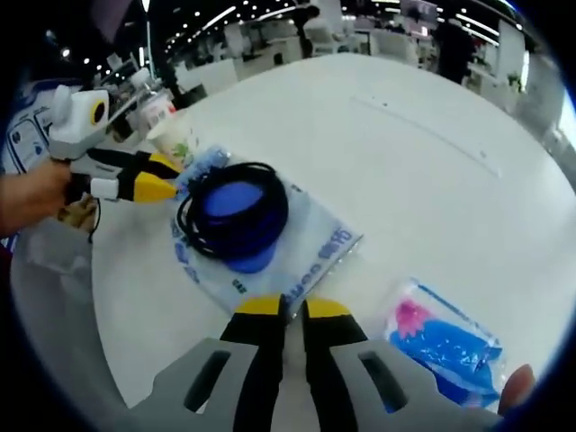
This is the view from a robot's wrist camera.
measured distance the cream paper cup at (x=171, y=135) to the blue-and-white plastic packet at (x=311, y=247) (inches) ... 8
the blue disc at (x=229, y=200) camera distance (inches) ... 7
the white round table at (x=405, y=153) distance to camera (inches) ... 8
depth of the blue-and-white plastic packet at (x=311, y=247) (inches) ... 6
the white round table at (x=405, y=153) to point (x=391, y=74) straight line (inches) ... 18
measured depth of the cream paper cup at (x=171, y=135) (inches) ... 7
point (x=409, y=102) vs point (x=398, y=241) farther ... point (x=409, y=102)
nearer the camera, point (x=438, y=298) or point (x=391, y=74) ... point (x=438, y=298)
